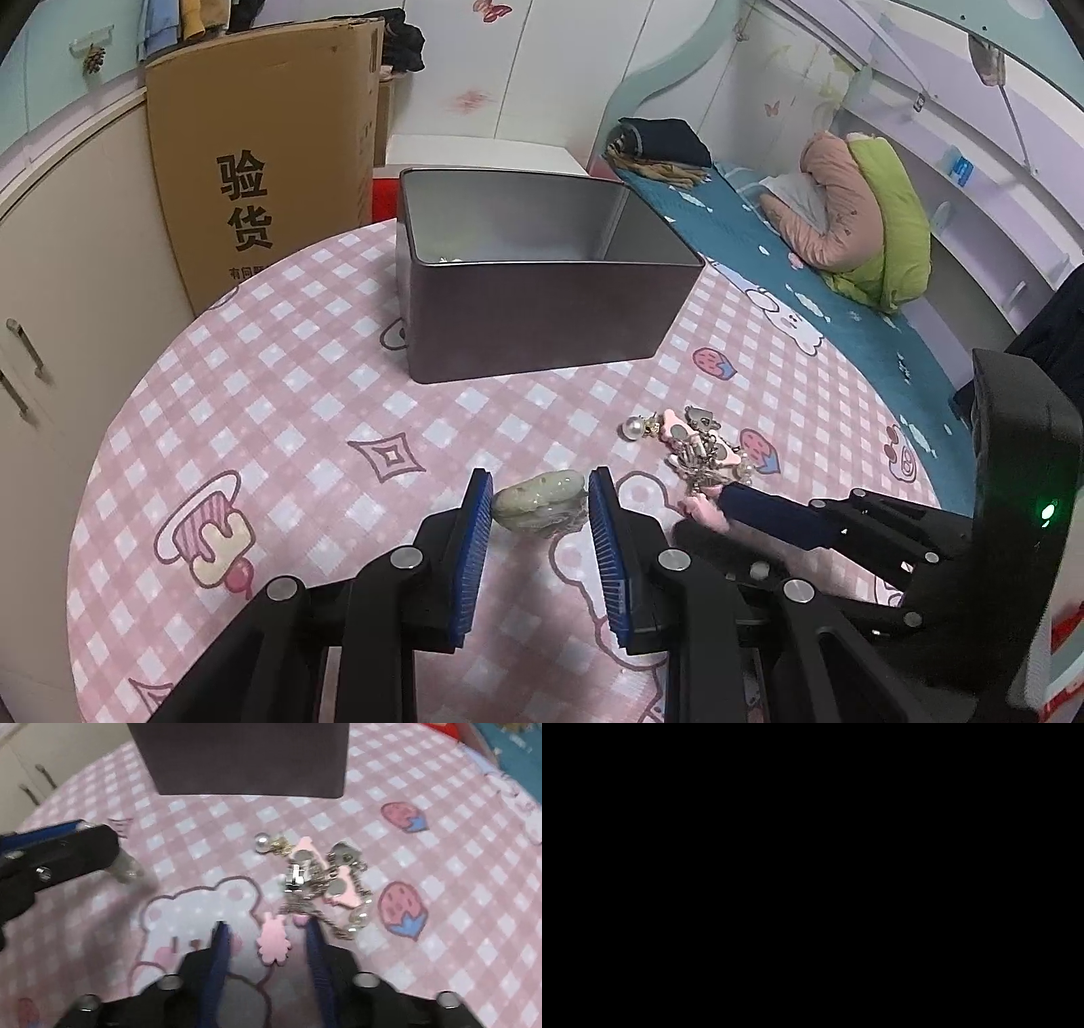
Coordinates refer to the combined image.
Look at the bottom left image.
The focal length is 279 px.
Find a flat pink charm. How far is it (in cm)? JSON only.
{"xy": [274, 940], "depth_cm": 12.9}
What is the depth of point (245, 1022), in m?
0.108
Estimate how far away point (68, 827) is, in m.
0.117
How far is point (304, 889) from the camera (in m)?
0.142
